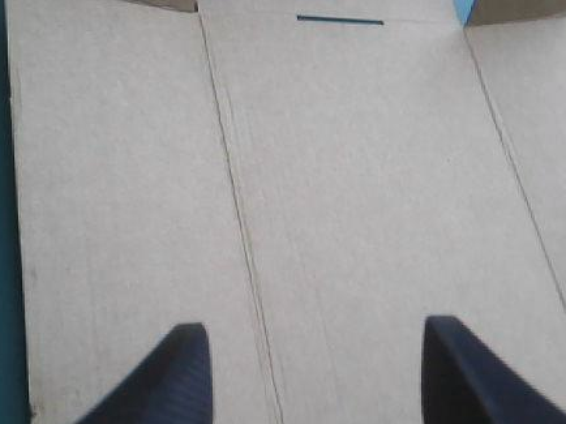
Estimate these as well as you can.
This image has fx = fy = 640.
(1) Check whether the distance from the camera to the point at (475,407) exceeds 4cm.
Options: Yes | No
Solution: Yes
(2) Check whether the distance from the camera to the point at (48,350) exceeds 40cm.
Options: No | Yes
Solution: No
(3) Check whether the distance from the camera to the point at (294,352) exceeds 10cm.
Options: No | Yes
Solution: Yes
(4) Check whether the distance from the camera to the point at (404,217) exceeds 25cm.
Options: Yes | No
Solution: Yes
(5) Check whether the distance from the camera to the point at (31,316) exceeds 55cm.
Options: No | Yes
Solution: No
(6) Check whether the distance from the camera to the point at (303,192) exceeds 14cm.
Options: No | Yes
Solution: Yes
